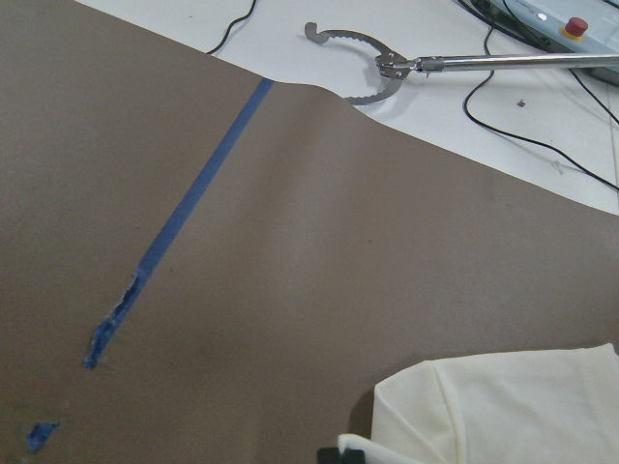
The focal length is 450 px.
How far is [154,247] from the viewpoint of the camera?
0.898 feet

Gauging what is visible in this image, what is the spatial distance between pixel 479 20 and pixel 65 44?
0.61 meters

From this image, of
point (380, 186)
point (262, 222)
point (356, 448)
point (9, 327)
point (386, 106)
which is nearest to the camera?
point (356, 448)

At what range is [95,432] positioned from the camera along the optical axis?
21.5cm

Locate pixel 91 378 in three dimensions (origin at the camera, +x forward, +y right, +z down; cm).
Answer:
(22.8, -11.1, 7.3)

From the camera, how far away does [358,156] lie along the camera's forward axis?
1.148 ft

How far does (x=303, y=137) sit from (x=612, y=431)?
0.921ft

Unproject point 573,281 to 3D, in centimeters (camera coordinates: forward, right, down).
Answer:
(32.5, 19.0, 3.4)

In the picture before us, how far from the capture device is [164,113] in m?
0.33

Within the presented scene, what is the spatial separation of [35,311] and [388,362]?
0.647 feet

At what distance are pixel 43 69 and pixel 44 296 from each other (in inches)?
7.39

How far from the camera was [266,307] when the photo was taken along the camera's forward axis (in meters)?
0.27

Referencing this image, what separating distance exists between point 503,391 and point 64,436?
23.8cm

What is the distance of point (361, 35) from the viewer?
0.60m

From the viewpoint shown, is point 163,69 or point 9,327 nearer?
point 9,327

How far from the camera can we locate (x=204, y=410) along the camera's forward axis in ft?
0.76

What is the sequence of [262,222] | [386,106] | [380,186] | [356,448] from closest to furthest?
[356,448] → [262,222] → [380,186] → [386,106]

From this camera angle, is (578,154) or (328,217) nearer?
(328,217)

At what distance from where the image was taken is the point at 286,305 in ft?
0.89

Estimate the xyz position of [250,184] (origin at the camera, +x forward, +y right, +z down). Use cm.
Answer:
(31.5, -4.1, -3.5)

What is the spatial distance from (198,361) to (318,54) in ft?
1.50

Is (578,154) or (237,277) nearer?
(237,277)

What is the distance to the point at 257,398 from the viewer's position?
23.9 cm
